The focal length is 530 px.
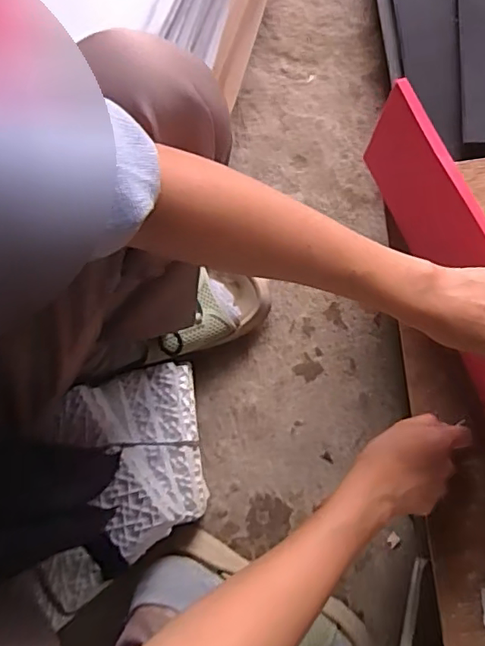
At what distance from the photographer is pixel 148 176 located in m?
0.289

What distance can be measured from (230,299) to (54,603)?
0.992ft

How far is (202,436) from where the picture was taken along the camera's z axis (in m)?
0.665

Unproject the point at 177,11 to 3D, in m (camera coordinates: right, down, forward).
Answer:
(-0.059, -0.295, 0.483)

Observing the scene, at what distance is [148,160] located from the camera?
29.0 cm

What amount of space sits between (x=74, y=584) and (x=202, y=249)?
0.365 metres

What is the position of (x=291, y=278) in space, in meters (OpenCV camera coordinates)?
(0.035, -0.033, 0.353)

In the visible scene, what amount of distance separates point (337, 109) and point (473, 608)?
55.5cm

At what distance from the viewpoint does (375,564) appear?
611mm

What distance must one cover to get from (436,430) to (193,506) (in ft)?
0.849

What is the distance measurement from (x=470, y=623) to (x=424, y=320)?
0.321m

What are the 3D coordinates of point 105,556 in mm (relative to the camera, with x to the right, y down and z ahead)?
(-102, 188, 547)

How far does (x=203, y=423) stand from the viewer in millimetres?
665

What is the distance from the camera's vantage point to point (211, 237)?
1.068 ft

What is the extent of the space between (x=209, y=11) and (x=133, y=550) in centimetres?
51.1

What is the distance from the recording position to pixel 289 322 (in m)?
0.640

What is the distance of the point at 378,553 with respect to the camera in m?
0.593

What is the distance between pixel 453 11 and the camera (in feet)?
1.759
